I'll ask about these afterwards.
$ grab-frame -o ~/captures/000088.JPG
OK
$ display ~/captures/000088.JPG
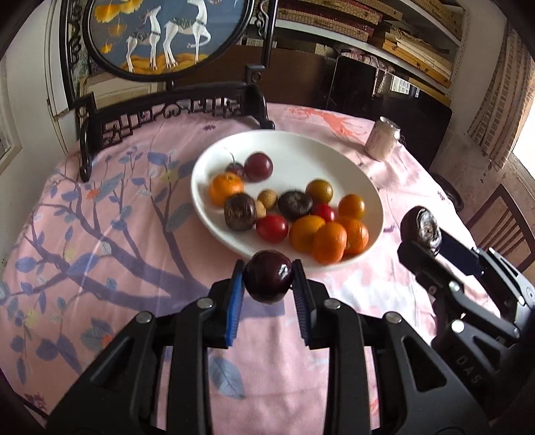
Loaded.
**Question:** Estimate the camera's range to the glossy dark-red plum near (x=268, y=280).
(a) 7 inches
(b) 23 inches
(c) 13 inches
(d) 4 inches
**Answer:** d

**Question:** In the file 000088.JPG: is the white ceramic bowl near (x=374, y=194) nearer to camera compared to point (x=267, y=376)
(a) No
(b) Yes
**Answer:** a

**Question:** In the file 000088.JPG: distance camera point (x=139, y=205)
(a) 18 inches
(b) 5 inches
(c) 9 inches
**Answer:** c

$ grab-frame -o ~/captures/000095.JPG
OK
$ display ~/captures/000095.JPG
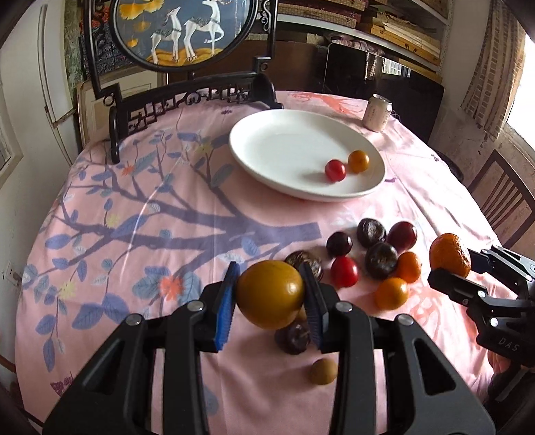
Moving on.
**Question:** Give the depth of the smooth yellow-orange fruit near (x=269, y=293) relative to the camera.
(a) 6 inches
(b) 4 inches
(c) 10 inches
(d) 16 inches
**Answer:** b

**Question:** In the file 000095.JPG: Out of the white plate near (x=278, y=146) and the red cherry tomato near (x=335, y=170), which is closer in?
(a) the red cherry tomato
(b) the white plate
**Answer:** a

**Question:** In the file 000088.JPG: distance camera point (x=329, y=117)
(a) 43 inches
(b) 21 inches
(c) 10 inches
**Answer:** b

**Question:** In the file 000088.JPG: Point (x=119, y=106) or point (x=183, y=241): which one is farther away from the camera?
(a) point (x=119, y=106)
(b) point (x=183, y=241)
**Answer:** a

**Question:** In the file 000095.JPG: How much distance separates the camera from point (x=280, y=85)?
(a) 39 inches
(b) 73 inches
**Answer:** a

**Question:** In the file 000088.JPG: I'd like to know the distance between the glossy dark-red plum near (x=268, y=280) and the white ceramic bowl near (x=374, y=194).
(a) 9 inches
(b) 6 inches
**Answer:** a

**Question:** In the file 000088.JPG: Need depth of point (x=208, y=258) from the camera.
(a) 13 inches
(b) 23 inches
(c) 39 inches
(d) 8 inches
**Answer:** d

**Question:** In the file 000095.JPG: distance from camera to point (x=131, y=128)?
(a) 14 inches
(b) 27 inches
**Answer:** a

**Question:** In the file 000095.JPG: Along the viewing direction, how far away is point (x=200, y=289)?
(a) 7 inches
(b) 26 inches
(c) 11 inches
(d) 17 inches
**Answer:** a

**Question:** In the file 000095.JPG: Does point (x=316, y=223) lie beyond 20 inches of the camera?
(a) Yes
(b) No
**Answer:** b

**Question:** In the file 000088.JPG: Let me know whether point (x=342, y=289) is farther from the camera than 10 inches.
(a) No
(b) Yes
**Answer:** a

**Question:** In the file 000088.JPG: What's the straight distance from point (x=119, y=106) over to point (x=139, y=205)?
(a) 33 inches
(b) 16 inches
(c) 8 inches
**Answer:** c

